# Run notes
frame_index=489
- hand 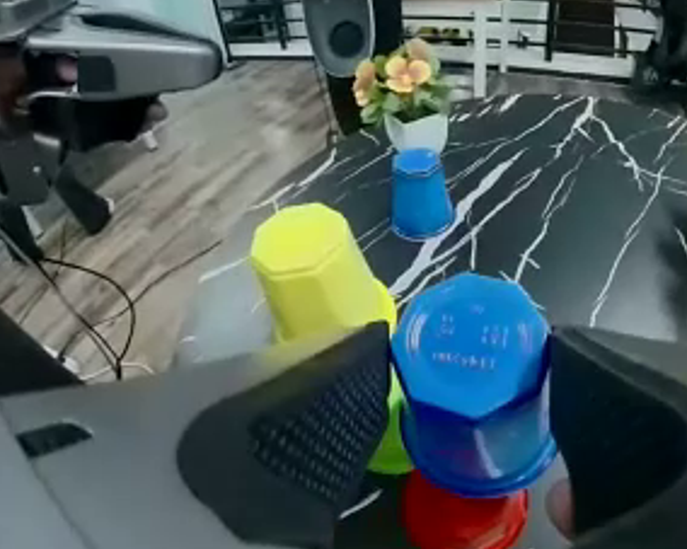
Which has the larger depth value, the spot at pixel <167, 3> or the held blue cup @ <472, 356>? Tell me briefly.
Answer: the spot at pixel <167, 3>
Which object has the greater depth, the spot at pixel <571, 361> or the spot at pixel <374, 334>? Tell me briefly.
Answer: The spot at pixel <374, 334>.
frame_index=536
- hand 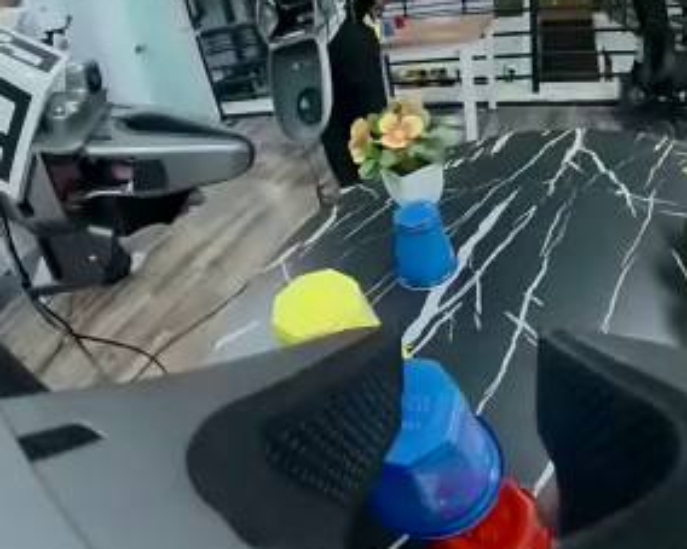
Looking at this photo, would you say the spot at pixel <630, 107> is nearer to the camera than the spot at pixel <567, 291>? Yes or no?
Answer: no
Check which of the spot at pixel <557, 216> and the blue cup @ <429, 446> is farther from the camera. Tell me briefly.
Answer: The spot at pixel <557, 216>, by depth.
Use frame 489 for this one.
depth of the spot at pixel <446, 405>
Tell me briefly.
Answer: Roughly 11.4 cm from the viewpoint.
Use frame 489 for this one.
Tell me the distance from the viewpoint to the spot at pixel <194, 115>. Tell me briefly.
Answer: About 278.1 cm.
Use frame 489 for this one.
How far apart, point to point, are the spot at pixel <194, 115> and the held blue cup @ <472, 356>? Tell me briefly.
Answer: roughly 319.1 cm
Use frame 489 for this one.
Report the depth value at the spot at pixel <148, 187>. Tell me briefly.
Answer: 215.0 cm from the camera.
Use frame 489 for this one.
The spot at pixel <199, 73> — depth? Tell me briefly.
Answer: About 17.6 cm.
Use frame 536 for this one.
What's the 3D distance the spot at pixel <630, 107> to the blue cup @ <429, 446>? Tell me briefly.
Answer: They're about 278.5 cm apart.
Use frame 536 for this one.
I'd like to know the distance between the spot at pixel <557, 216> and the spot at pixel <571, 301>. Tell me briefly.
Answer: About 14.1 cm apart.
